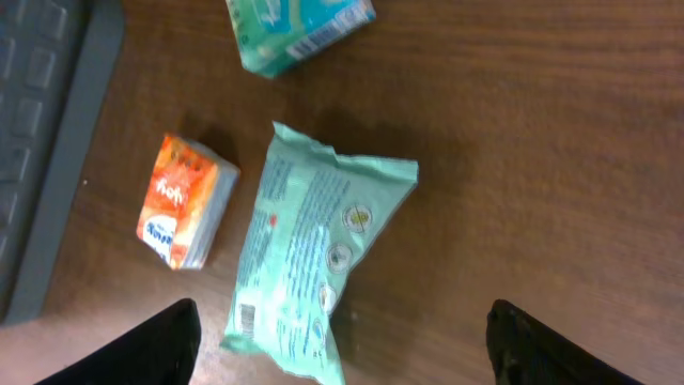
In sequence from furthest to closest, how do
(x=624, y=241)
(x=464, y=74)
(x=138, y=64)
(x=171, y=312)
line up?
(x=138, y=64)
(x=464, y=74)
(x=624, y=241)
(x=171, y=312)

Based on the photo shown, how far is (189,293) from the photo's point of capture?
0.244 metres

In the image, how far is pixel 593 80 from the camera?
0.479 ft

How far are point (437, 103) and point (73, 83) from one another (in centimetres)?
27.5

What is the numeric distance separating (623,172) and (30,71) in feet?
1.156

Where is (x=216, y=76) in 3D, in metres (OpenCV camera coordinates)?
(-0.086, -0.080, 0.242)

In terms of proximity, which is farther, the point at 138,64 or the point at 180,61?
the point at 138,64

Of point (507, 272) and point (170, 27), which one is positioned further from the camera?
point (170, 27)

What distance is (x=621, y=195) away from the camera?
14.1cm

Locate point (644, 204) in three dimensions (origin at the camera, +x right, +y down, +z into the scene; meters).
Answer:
(0.122, 0.005, 0.137)

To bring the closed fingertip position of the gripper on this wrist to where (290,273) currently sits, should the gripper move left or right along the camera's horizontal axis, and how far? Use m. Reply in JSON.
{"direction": "left", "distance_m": 0.023}

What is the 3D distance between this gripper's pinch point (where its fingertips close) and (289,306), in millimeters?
75

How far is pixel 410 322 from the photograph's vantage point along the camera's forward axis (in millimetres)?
176

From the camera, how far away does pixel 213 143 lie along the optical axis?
0.789 feet

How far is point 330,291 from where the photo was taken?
153 millimetres

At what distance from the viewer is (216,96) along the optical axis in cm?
24.1

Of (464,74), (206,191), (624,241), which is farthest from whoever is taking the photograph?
(206,191)

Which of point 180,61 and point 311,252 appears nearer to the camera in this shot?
point 311,252

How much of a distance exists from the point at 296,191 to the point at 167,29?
0.642ft

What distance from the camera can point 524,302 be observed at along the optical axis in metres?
0.155

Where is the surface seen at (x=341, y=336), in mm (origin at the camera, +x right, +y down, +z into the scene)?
(1, 81, 192)

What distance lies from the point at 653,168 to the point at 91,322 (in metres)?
0.391

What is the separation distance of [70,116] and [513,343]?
33.5 cm

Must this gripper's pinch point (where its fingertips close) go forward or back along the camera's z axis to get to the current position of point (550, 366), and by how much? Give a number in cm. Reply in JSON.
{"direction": "back", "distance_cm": 2.8}

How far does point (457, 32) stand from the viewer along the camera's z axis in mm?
171

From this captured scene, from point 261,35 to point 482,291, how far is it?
174 mm

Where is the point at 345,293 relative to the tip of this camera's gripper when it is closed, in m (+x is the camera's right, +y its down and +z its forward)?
(0.004, 0.022, 0.098)
